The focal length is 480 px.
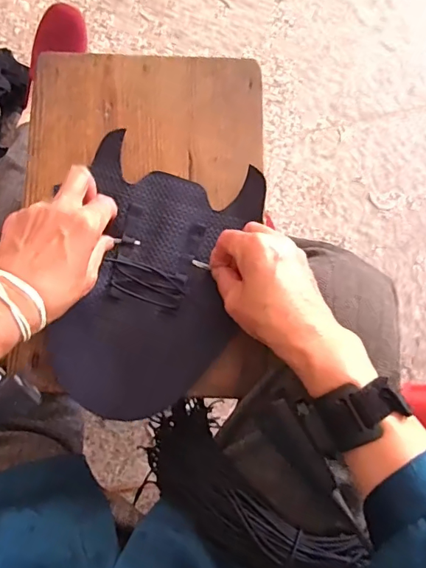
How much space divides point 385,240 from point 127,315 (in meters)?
0.62

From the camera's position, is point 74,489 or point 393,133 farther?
point 393,133

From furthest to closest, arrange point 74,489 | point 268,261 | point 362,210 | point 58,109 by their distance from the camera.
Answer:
1. point 362,210
2. point 58,109
3. point 74,489
4. point 268,261

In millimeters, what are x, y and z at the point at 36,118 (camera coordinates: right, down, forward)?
(-174, -163, 444)

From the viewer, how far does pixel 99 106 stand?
45.3 cm

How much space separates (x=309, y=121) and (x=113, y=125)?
0.58 metres

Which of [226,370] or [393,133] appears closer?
[226,370]

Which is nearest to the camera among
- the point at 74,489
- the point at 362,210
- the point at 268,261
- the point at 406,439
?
the point at 406,439

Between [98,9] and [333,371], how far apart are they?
0.90 metres

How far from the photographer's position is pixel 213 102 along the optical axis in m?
0.47

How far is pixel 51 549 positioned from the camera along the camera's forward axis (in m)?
0.37

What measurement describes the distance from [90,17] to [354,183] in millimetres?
613

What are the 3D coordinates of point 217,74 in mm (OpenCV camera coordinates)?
(2, -212, 476)

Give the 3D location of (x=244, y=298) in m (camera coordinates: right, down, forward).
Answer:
(0.021, 0.010, 0.363)

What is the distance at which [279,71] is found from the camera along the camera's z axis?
37.36 inches

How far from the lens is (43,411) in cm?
51.6

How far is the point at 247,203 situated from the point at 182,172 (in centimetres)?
6.9

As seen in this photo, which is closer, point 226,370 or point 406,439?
point 406,439

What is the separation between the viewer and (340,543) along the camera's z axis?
0.38m

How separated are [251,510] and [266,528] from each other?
16 mm

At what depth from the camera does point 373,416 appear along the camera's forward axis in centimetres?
30.7

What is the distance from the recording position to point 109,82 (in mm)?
459

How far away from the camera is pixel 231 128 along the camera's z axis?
46.8 centimetres
